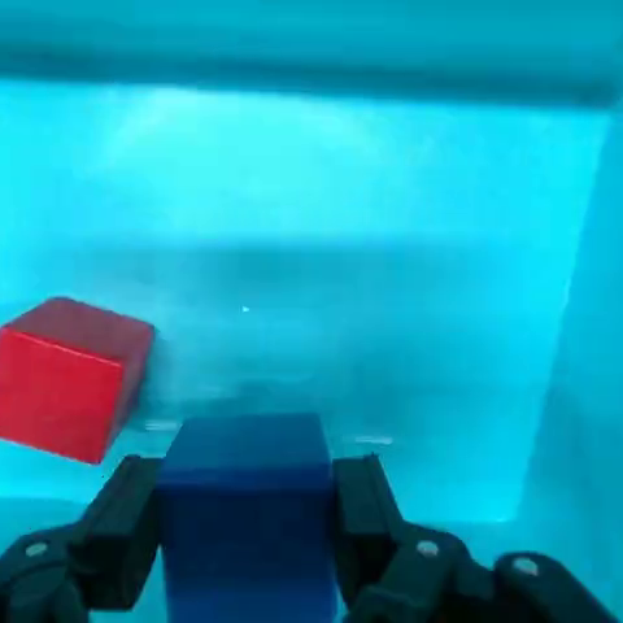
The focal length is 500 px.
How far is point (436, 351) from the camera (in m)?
0.241
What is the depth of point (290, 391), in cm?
24.7
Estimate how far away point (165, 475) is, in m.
0.123
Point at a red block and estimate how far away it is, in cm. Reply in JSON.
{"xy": [70, 357], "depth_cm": 19.1}
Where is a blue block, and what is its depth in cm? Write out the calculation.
Location: (247, 487)
Edge pixels: (162, 522), (328, 518)
Apparent size = sqrt((328 - 162)^2 + (522 - 518)^2) = 166 px
Actual size ≈ 4.1 cm
Depth = focal length * actual size / apparent size = 500 * 4.1 / 166 = 12.3 cm
